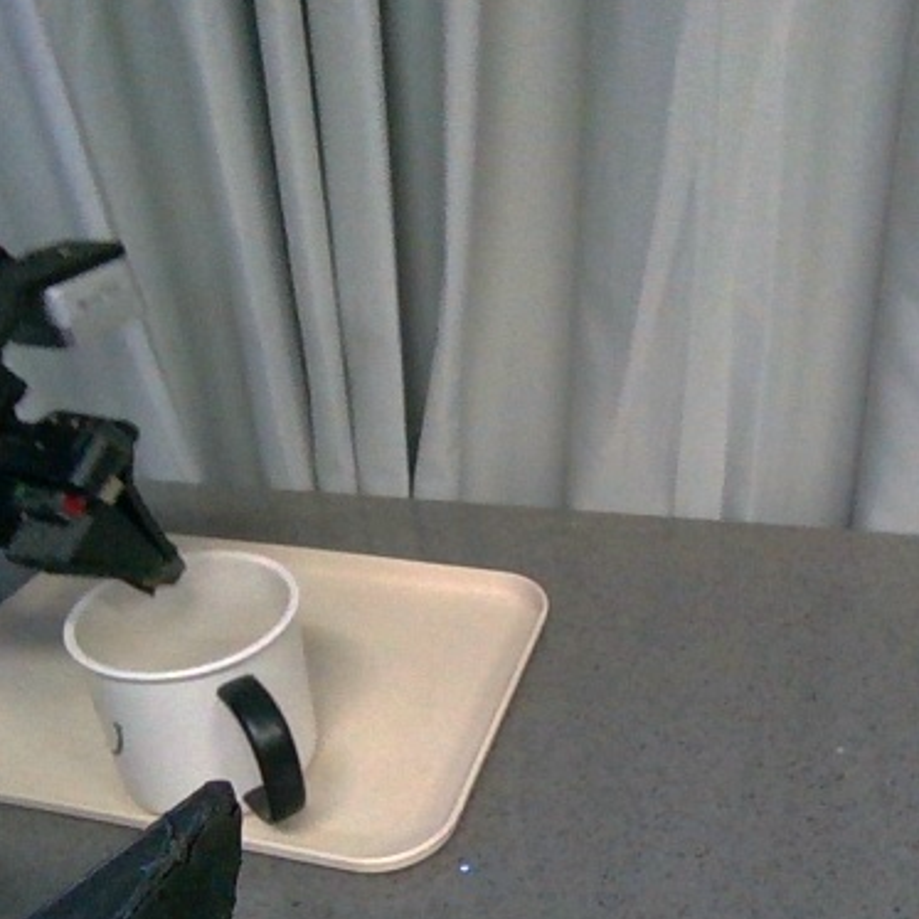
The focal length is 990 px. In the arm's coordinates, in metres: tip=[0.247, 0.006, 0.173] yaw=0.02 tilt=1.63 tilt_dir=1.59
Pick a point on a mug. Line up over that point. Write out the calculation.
Mug: pixel (181, 693)
Spot straight below the gripper: below the picture
Gap right in the picture ≈ -0.165 m
Gap up in the picture ≈ 0.249 m
Picture right, in the arm's axes = (cos(yaw), sin(yaw)) = (cos(0.02), sin(0.02)) = (1.000, 0.020)
Picture up, in the arm's axes = (-sin(yaw), cos(yaw)) = (-0.020, 1.000)
Move = gap right × picture right + gap up × picture up = -0.165 × (1.000, 0.020) + 0.249 × (-0.020, 1.000) = (-0.170, 0.246) m
New position = tip + move = (0.247, 0.006) + (-0.170, 0.246) = (0.077, 0.252) m
Distance to move = √((-0.170)² + 0.246²) = 0.299 m
Lined up before the move (within 0.02 m)? 0.299 ≥ 0.02, so no
